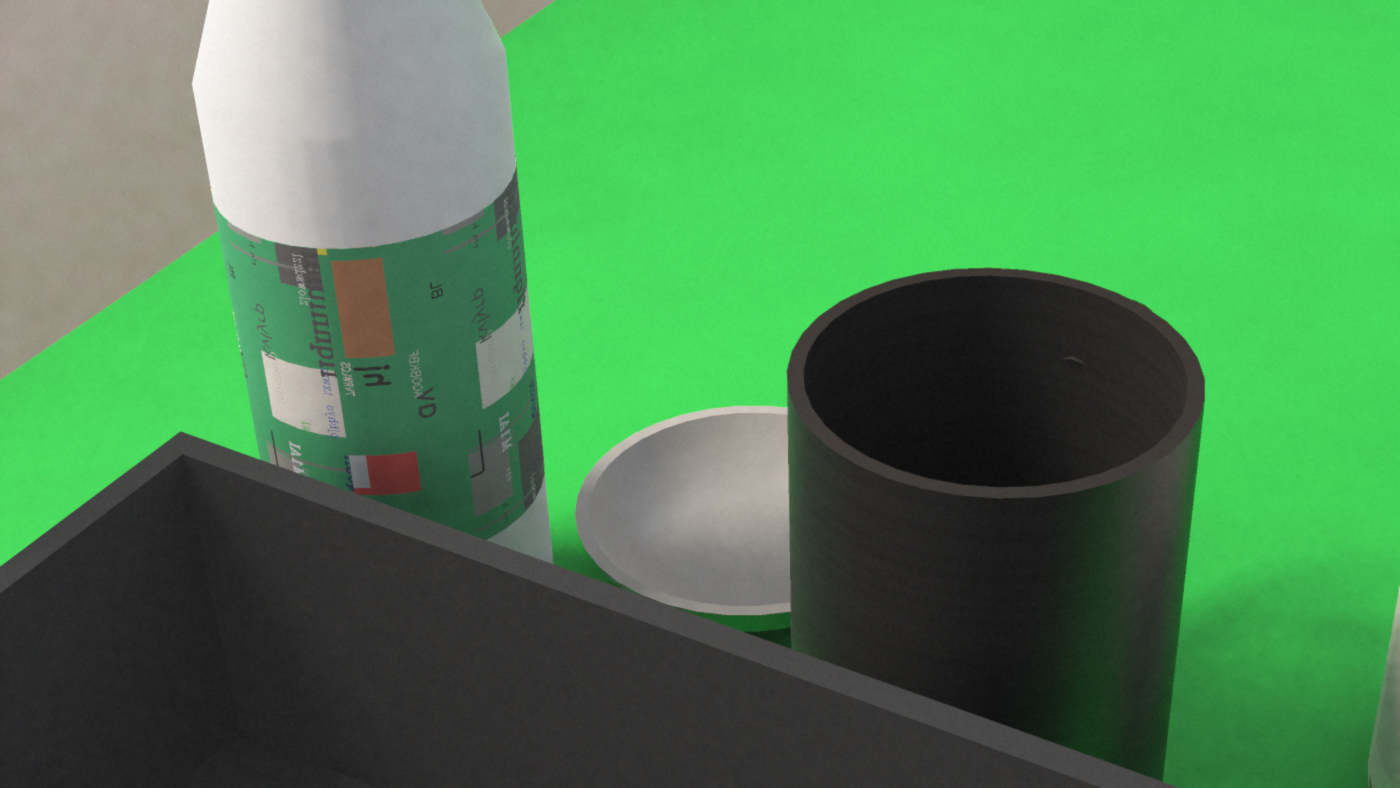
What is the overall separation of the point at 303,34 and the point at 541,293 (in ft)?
0.75

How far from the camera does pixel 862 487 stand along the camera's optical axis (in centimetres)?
37.5

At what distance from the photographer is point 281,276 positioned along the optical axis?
0.42m

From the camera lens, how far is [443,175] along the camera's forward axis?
0.41 metres

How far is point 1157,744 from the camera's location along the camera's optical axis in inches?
16.51

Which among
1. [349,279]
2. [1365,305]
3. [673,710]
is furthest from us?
[1365,305]

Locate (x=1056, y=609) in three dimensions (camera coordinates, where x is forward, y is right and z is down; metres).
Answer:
(0.379, 0.061, 0.037)

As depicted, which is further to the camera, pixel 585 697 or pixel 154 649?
pixel 154 649

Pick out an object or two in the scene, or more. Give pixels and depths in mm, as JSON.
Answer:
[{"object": "mug", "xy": [998, 564], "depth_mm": 372}]

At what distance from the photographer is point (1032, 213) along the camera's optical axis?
0.65 m

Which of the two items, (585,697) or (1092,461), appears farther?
(1092,461)

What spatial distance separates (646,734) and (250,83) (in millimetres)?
138

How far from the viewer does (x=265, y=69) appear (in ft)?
1.31

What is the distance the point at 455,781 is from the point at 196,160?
0.57 m

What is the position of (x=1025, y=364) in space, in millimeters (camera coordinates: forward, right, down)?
(432, 64, -6)

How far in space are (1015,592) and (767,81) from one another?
14.80 inches

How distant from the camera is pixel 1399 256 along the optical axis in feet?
2.03

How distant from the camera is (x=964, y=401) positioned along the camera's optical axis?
0.44m
